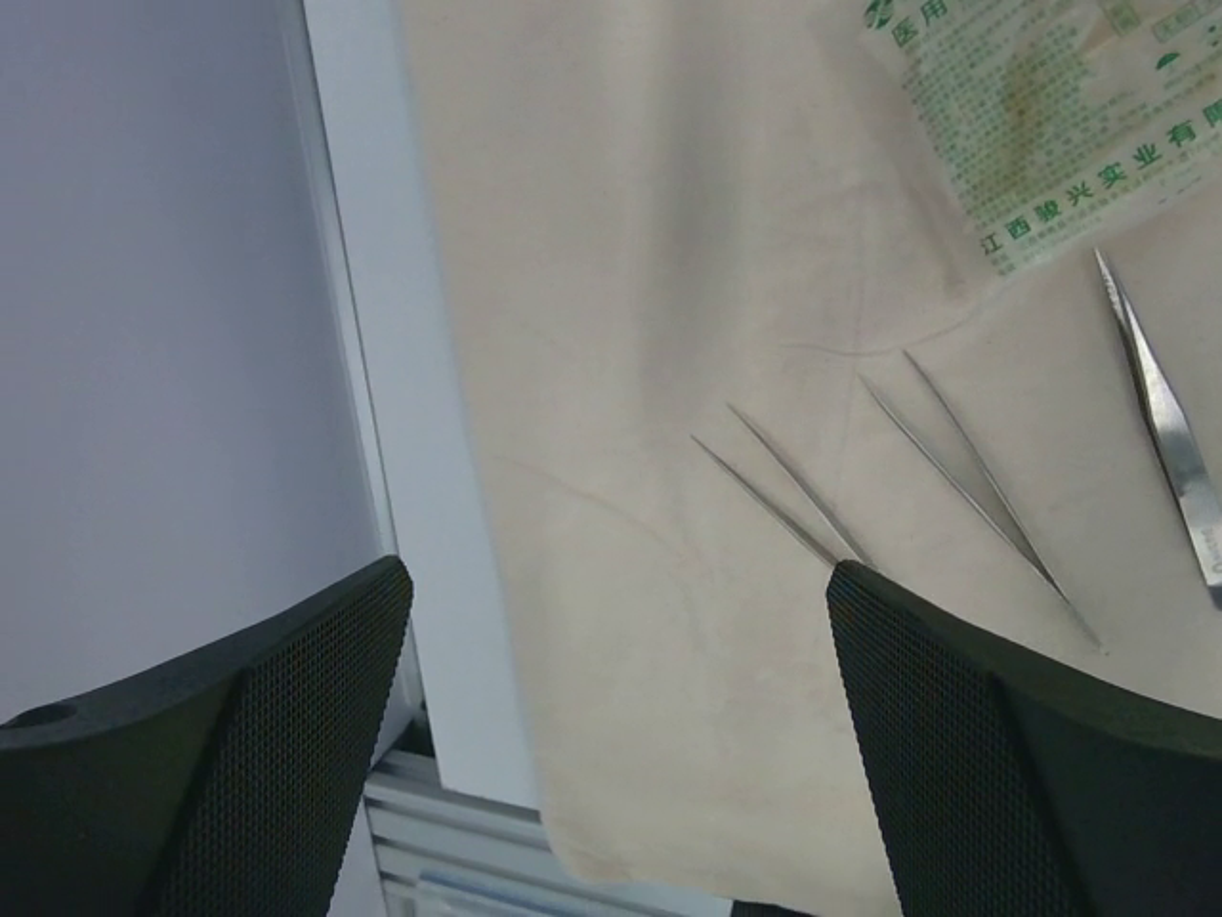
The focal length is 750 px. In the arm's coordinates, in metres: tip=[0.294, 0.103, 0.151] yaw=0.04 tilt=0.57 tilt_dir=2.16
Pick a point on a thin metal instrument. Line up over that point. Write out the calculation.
Thin metal instrument: pixel (1180, 459)
Spot straight below the gripper: (740, 391)
Gap right in the picture ≈ 0.139 m
Gap up in the picture ≈ -0.009 m
Picture right, in the arm's axes = (cos(yaw), sin(yaw)) = (cos(0.04), sin(0.04)) = (0.999, 0.040)
Picture up, in the arm's axes = (-sin(yaw), cos(yaw)) = (-0.040, 0.999)
Move = gap right × picture right + gap up × picture up = 0.139 × (0.999, 0.040) + (-0.009) × (-0.040, 0.999) = (0.139, -0.003) m
Target = tip + move = (0.294, 0.103) + (0.139, -0.003) = (0.433, 0.100) m
Distance to move = √(0.139² + (-0.003)²) = 0.139 m
Lined up to begin with (within 0.02 m)? 0.139 ≥ 0.02, so no
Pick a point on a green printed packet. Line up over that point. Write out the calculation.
Green printed packet: pixel (1072, 113)
Spot straight below the gripper: (740, 391)
Gap right in the picture ≈ 0.083 m
Gap up in the picture ≈ 0.088 m
Picture right, in the arm's axes = (cos(yaw), sin(yaw)) = (cos(0.04), sin(0.04)) = (0.999, 0.040)
Picture up, in the arm's axes = (-sin(yaw), cos(yaw)) = (-0.040, 0.999)
Move = gap right × picture right + gap up × picture up = 0.083 × (0.999, 0.040) + 0.088 × (-0.040, 0.999) = (0.079, 0.091) m
Target = tip + move = (0.294, 0.103) + (0.079, 0.091) = (0.373, 0.194) m
Distance to move = √(0.079² + 0.091²) = 0.121 m
Lined up to begin with (within 0.02 m)? 0.121 ≥ 0.02, so no
